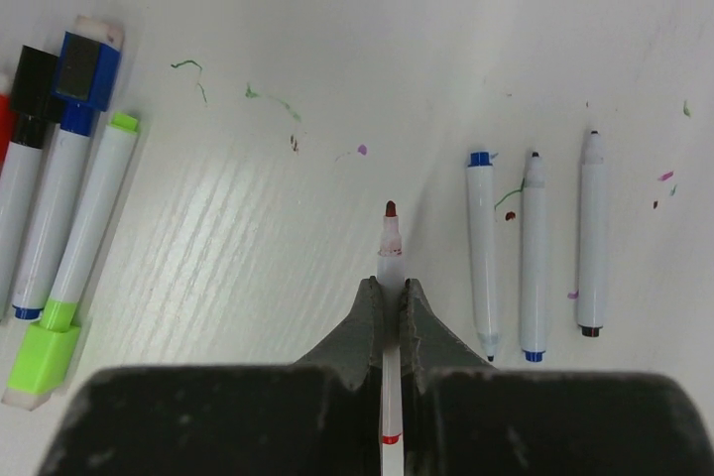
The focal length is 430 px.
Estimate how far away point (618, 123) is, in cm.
17.7
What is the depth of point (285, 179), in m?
0.167
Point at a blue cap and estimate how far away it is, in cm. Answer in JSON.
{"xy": [480, 159], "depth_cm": 16.6}
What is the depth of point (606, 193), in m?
0.174
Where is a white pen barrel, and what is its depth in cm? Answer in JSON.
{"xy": [49, 232], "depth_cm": 15.8}
